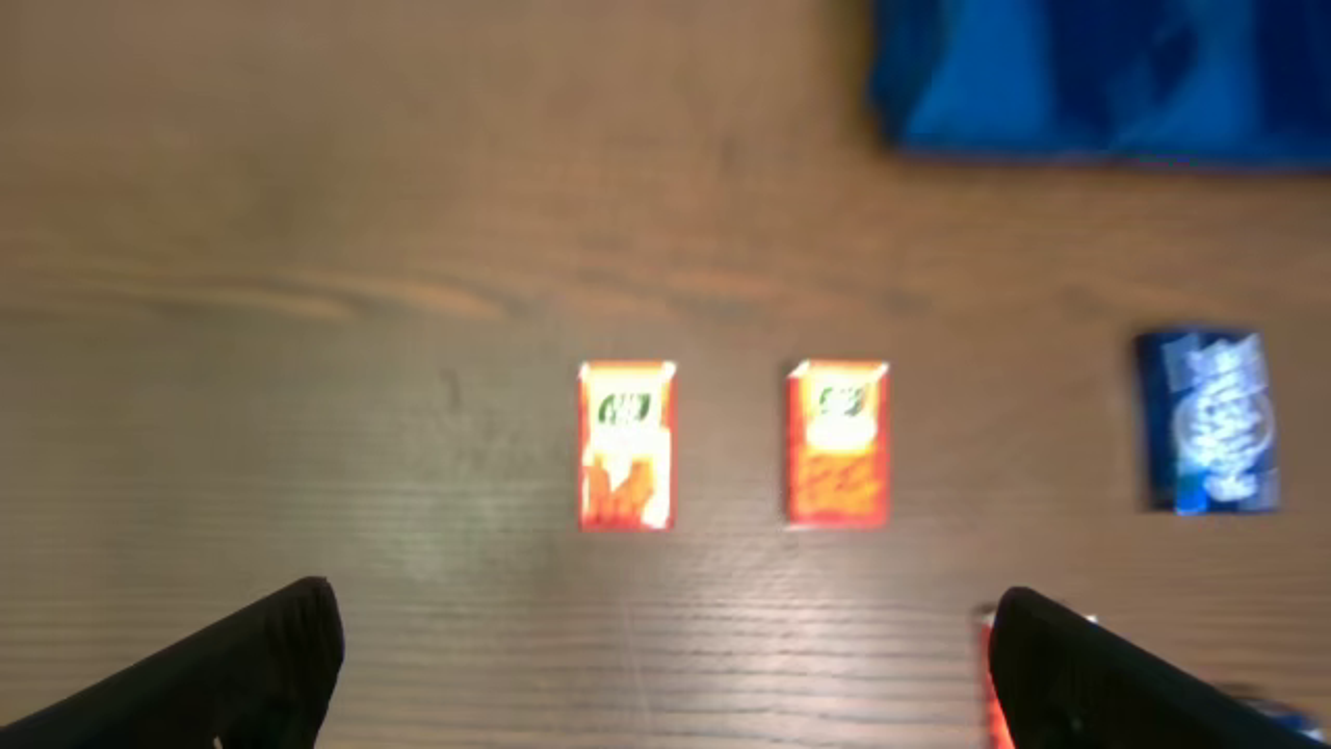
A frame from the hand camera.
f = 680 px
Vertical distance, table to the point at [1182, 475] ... 2 centimetres
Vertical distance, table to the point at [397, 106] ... 0 centimetres
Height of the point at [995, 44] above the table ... 4 centimetres
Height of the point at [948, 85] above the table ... 4 centimetres
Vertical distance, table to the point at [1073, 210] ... 0 centimetres
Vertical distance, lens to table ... 28 centimetres
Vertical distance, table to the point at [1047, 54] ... 3 centimetres
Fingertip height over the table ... 18 centimetres
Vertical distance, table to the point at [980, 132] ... 3 centimetres
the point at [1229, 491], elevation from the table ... 2 centimetres
